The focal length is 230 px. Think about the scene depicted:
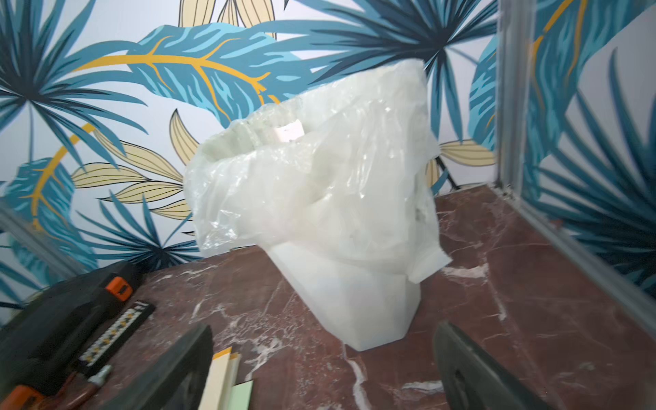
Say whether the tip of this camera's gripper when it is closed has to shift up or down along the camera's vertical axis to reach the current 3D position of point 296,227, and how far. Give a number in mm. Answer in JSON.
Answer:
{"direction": "up", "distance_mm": 32}

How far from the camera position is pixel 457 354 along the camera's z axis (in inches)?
3.14

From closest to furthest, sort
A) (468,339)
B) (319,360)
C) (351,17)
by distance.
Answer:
1. (468,339)
2. (319,360)
3. (351,17)

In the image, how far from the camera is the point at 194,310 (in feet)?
1.60

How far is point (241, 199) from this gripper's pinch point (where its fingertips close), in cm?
10.0

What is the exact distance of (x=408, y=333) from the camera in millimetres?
311

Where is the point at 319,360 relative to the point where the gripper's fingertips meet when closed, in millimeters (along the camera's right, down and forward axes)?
(-4, 157, 228)

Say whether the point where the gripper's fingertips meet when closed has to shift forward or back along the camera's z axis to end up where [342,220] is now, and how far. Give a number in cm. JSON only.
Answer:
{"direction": "forward", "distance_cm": 7.3}

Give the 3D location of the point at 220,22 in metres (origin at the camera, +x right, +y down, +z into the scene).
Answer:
(-0.180, -0.294, 0.406)

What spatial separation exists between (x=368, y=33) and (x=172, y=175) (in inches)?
20.13

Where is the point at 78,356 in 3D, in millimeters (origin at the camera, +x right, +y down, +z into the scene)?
(-505, 300, 475)

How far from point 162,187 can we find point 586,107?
79.3 cm

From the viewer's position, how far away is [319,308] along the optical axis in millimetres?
267

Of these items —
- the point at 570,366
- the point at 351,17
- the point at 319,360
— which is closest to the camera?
the point at 570,366

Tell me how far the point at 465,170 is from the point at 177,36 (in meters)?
0.63

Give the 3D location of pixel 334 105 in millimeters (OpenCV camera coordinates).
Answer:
(17, -126, 325)

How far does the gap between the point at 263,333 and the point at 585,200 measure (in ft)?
1.78

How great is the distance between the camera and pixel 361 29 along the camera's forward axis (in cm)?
40.2

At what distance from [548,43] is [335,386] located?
1.778 feet

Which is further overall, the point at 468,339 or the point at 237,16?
the point at 237,16

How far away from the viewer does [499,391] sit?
62 millimetres

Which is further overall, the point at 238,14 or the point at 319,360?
the point at 238,14

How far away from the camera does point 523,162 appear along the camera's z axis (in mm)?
457

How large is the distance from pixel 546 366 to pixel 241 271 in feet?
1.70

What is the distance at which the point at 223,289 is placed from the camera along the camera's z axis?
508mm

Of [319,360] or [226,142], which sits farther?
[319,360]

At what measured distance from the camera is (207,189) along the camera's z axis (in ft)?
0.54
